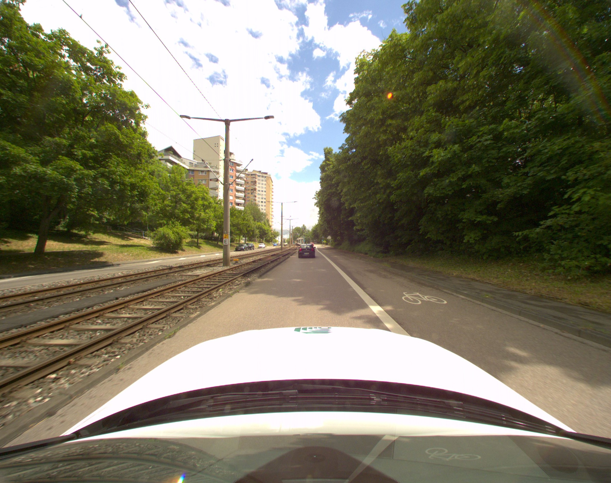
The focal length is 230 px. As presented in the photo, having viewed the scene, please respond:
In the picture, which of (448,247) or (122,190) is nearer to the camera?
(448,247)

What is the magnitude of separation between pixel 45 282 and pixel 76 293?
13.9ft

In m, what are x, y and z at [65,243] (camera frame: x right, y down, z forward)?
(-25.17, 0.31, 23.59)

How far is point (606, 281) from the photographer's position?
5448 mm

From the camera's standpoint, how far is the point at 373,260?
1621 centimetres

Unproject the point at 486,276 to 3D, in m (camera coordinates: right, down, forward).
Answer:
(6.29, 1.29, 8.16)

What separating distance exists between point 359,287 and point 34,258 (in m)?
20.6

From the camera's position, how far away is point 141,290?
7.30 m

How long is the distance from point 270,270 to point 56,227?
37981mm

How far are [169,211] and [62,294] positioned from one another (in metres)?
24.6

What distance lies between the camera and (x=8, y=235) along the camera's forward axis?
12738 mm

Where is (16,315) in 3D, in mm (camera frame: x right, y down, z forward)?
(-6131, 1562, 4780)

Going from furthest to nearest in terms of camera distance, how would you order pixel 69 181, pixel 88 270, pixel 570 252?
1. pixel 88 270
2. pixel 69 181
3. pixel 570 252

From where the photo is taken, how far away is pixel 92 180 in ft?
46.7

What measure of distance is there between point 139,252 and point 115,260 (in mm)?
4511

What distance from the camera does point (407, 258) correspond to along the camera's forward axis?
16.0 meters

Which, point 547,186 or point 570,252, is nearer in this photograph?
point 570,252

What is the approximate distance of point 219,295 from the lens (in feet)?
22.2

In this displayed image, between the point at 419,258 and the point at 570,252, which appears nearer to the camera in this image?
the point at 570,252

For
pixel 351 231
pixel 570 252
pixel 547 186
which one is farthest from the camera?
pixel 351 231

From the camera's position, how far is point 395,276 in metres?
9.75

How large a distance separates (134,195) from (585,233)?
21.6 meters

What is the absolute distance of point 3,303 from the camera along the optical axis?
6.16 m
